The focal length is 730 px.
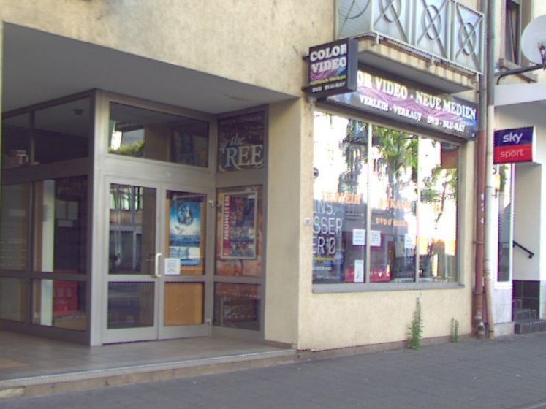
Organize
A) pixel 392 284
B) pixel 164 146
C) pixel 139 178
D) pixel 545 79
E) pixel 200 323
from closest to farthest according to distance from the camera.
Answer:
pixel 139 178 → pixel 200 323 → pixel 392 284 → pixel 164 146 → pixel 545 79

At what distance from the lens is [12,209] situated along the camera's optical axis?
387 inches

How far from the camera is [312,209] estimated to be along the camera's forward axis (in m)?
9.33

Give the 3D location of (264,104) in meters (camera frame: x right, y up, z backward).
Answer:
(-0.14, 1.25, -9.67)

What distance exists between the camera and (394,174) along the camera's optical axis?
11.7m

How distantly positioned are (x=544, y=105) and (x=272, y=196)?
7626mm

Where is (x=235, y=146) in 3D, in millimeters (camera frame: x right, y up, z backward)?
(-532, 761, -10067)

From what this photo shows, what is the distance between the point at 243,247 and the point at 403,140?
346 cm

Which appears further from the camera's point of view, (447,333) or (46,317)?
(447,333)

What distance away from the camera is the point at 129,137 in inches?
483

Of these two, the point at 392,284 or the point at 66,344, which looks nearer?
the point at 66,344

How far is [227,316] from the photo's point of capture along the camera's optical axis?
10.3 m

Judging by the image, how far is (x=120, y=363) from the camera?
22.7ft

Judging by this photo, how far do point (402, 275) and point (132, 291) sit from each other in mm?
4400

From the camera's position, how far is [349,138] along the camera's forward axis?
10.8 meters

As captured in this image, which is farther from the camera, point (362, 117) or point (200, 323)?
point (362, 117)

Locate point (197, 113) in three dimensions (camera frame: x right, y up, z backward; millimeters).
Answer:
(-1041, 1197, -10003)

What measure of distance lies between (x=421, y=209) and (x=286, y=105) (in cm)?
335

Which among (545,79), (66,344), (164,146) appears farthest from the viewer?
(545,79)

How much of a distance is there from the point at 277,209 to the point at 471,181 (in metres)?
4.54

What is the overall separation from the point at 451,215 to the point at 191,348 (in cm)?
614

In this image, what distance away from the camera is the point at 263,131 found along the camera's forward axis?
385 inches

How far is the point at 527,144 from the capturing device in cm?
1288
